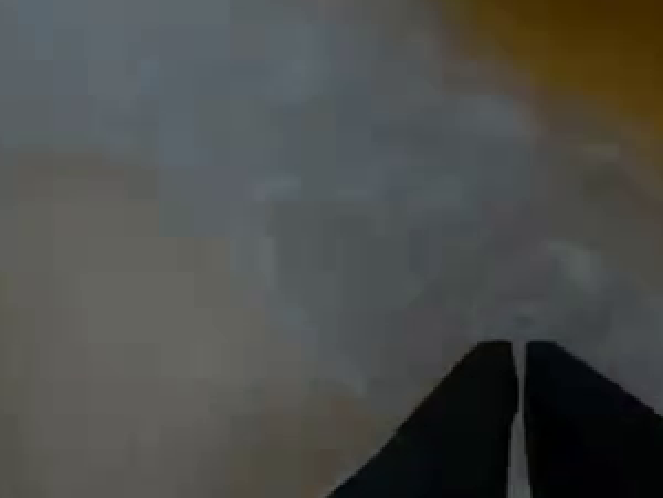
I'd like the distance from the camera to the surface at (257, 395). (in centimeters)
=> 12.6
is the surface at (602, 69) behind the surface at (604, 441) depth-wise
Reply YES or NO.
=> YES.
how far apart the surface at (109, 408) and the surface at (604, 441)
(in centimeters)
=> 8.9
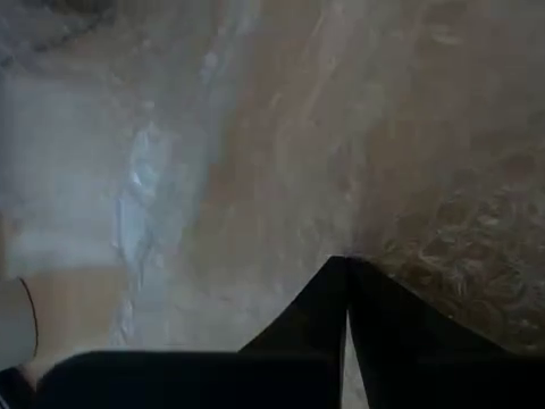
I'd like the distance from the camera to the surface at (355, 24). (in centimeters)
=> 9.5
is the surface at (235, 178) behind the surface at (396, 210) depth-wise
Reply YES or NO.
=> YES.
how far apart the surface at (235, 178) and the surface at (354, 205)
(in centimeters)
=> 4.7
